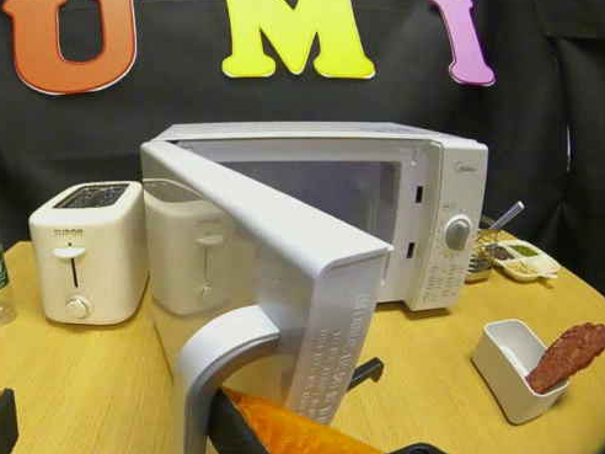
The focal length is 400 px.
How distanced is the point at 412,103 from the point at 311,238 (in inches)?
33.53

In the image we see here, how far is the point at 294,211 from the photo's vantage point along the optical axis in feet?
0.53

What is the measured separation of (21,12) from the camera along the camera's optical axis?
539mm

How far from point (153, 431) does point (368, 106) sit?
802 millimetres

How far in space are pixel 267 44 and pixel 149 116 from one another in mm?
308

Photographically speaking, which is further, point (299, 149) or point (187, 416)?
point (299, 149)

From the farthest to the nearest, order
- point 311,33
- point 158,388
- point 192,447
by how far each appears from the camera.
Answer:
point 311,33 → point 158,388 → point 192,447

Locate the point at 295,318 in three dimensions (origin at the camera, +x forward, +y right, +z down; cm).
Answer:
(12.6, -0.1, 3.3)

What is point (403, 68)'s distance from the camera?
84.5 centimetres

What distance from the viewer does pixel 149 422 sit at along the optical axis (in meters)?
0.29

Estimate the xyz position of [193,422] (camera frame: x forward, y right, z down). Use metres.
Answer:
(0.128, -0.033, 0.084)

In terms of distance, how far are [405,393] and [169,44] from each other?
766mm

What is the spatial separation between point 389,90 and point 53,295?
32.12 inches

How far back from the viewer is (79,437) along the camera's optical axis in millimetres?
246

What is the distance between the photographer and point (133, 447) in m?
0.25

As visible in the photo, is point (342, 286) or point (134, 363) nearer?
point (342, 286)

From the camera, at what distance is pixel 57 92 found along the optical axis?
620mm

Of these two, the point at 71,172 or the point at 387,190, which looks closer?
the point at 387,190

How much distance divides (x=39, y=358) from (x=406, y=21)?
103.7 cm

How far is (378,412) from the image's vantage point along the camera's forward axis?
33.4cm

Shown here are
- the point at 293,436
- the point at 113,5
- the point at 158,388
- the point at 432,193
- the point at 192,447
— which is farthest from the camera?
the point at 113,5

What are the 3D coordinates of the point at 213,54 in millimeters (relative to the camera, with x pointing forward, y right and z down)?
(721, -150, -396)

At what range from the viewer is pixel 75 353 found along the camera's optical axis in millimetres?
352
